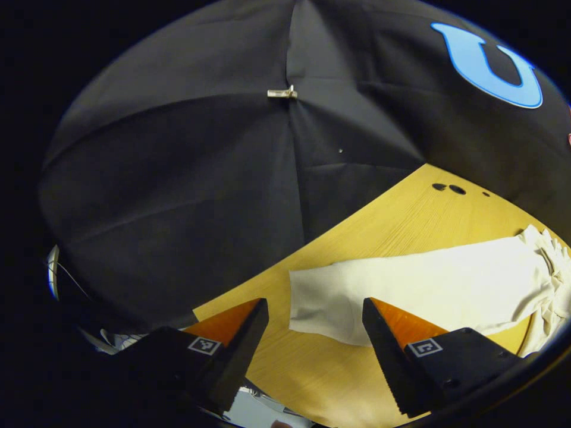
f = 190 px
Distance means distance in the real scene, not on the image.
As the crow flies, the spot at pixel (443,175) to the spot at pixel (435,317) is 54 cm.
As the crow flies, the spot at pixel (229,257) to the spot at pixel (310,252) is 48 cm.
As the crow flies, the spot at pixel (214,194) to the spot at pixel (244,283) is 41 cm.
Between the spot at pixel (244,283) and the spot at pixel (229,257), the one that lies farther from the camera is the spot at pixel (229,257).
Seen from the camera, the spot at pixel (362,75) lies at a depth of 43 cm.
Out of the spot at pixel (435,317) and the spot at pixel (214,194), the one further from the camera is the spot at pixel (214,194).
